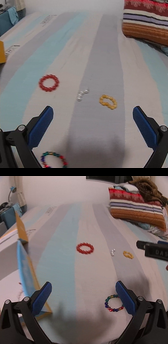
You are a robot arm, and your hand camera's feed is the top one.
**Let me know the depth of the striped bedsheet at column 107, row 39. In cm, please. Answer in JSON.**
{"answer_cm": 56.0}

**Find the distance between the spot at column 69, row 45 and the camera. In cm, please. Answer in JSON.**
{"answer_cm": 49.9}

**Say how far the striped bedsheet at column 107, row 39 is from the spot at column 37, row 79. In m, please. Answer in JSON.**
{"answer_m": 0.465}

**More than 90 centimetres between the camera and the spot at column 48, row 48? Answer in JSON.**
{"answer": false}

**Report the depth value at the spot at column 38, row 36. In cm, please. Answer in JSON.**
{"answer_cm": 59.3}

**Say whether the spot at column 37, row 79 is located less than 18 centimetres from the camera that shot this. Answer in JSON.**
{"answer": false}

